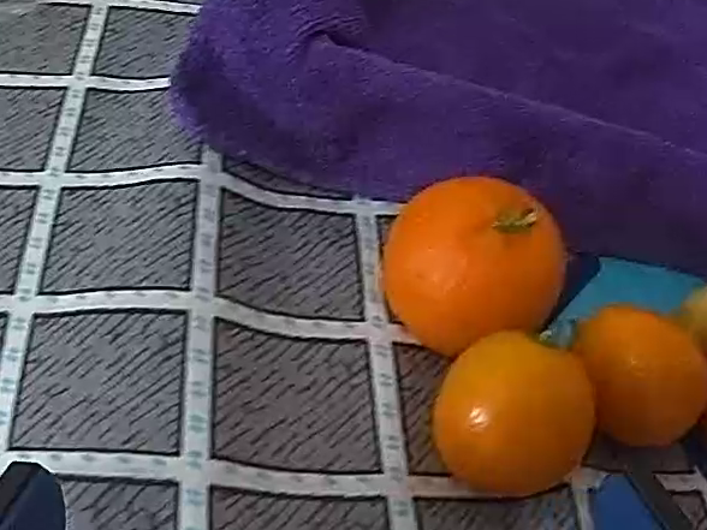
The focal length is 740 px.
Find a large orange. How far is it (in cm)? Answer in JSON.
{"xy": [474, 252], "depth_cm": 15.4}
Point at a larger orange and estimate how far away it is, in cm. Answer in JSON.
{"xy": [647, 367], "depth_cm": 15.3}
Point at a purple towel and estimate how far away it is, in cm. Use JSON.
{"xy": [701, 106], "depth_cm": 25.8}
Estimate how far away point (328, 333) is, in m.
0.171
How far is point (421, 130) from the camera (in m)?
0.183
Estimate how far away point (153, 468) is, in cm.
14.0
